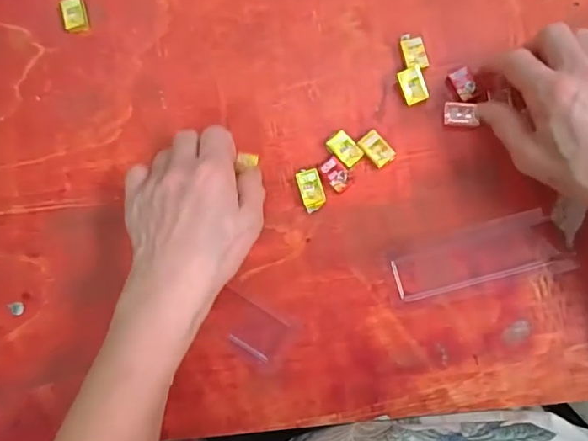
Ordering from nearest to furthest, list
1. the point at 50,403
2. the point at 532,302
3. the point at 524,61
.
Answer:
the point at 524,61, the point at 532,302, the point at 50,403

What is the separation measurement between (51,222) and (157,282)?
6.06 inches

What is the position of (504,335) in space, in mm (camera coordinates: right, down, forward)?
(150, 82, 345)

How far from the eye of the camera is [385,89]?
0.369m

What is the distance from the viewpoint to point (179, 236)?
12.00 inches

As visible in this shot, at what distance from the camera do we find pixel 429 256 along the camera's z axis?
353 millimetres

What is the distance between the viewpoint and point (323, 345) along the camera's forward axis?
35.9 centimetres

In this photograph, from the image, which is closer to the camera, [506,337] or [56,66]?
[506,337]

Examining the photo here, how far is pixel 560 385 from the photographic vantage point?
337mm

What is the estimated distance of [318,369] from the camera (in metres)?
0.357

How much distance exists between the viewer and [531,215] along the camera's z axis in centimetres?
34.7

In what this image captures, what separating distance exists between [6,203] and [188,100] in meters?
0.167

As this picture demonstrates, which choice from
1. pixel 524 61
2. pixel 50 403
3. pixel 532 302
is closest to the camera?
pixel 524 61

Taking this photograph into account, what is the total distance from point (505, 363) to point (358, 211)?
0.490ft

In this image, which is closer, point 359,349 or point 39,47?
point 359,349

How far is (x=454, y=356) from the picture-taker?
13.67 inches

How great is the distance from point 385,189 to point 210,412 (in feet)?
0.686

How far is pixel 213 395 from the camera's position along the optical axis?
1.217ft

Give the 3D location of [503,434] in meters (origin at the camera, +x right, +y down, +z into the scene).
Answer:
(0.123, 0.125, 0.286)

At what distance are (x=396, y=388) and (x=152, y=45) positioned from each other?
12.86 inches

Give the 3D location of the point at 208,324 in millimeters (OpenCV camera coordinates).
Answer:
(-63, 77, 371)

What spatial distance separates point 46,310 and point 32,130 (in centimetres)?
14.5
